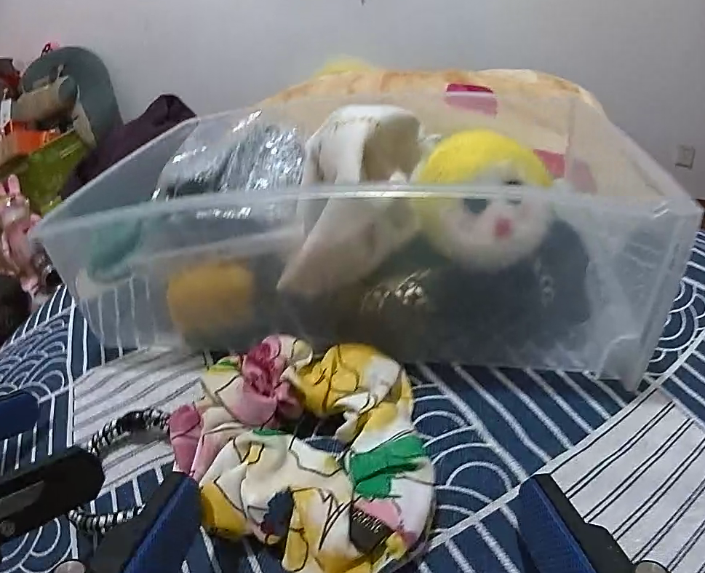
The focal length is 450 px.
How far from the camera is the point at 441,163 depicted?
142 mm

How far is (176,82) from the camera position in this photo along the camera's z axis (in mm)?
1481

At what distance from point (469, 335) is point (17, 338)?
267 millimetres

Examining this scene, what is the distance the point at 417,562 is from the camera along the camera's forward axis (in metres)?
0.10

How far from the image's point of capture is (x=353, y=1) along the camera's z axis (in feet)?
4.14

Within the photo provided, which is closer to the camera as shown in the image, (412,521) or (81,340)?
(412,521)

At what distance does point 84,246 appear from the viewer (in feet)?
0.52

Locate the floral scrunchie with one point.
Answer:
(312, 464)

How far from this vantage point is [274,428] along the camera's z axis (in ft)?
0.45

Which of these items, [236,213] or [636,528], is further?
[236,213]

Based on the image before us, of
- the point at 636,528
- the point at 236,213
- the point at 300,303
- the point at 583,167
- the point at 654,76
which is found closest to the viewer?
the point at 636,528

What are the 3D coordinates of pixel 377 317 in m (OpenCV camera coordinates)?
(0.009, 0.011, 0.156)

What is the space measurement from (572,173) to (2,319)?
777 millimetres

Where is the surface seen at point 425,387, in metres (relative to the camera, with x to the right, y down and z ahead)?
(0.026, 0.036, 0.156)

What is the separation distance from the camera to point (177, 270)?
160 mm

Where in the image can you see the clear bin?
(623, 288)

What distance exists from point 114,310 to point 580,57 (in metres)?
1.58

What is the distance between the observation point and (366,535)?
0.10 meters

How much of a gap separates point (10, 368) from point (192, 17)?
1.56 meters
